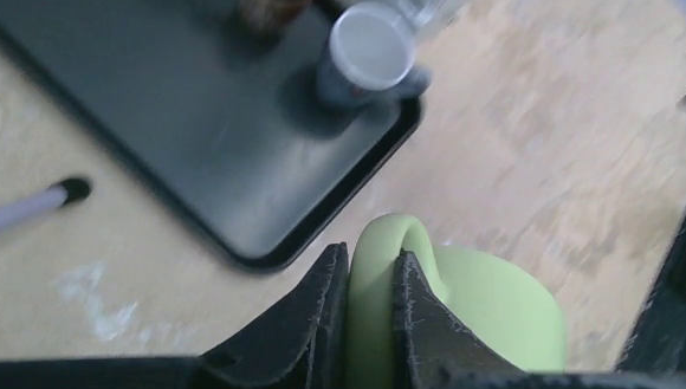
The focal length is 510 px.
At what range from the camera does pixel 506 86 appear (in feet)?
1.793

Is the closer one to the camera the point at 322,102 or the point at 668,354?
the point at 322,102

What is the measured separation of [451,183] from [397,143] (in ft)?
0.258

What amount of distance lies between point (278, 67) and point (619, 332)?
1.516 feet

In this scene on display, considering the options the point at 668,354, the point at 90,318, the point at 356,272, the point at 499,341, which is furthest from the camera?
the point at 668,354

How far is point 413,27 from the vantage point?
45.2 centimetres

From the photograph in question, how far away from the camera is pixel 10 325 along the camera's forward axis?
0.374 m

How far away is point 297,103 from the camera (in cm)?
46.4

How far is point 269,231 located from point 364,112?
14.4cm

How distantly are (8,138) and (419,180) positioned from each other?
0.332 m

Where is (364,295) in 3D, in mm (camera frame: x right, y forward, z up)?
(5, 118, -23)

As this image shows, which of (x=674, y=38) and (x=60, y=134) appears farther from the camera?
(x=674, y=38)

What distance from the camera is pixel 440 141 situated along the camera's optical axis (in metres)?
0.507

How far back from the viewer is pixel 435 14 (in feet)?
1.461

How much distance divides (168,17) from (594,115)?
47.7 cm

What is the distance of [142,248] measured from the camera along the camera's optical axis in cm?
40.7

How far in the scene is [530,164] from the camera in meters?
0.540

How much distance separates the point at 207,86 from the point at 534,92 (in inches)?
13.90

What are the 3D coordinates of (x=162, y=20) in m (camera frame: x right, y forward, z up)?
(-0.150, 0.438, 0.146)

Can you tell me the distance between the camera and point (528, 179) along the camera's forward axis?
1.754 feet

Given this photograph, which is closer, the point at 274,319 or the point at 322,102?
the point at 274,319

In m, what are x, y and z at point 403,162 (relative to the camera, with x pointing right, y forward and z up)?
(0.060, 0.490, 0.031)

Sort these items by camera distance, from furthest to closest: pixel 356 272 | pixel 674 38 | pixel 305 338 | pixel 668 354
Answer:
1. pixel 674 38
2. pixel 668 354
3. pixel 356 272
4. pixel 305 338
